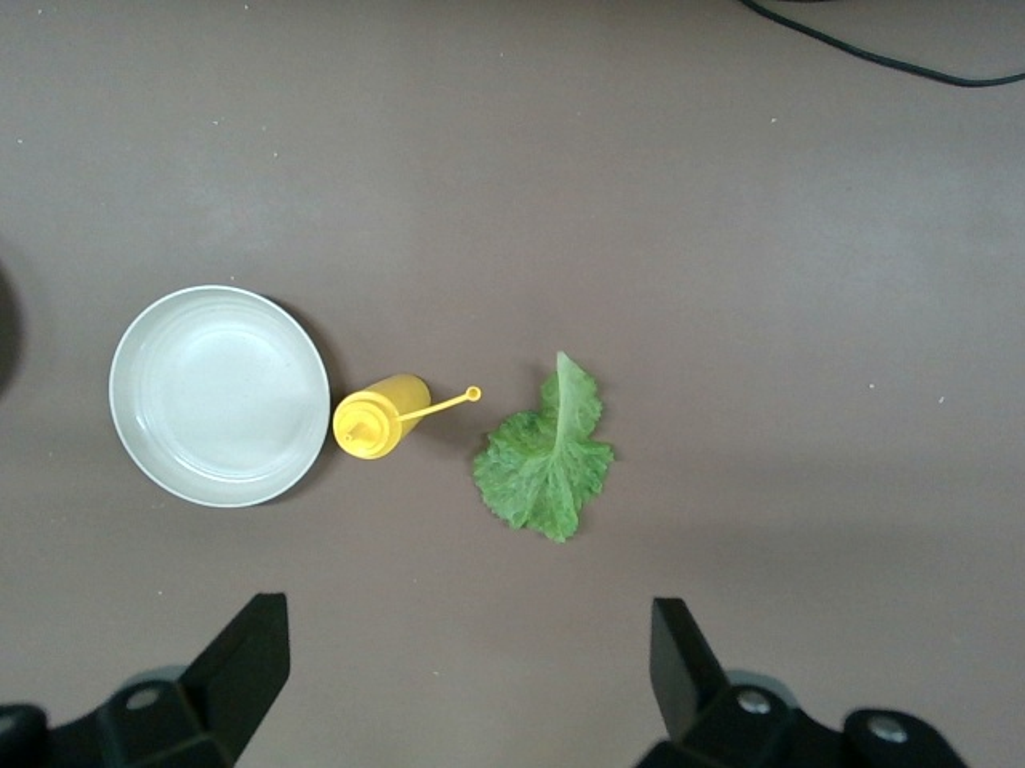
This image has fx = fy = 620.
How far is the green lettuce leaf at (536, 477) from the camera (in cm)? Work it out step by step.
Actual span: about 13.8 cm
Edges: (501, 519), (599, 403)
Span in the image = sqrt((599 - 501)^2 + (519 - 403)^2) = 152 px
Depth = focal length * actual span / span in the image = 620 * 13.8 / 152 = 56.3 cm
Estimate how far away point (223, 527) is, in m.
0.59
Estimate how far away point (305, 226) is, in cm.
54.9
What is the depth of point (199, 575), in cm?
59.5
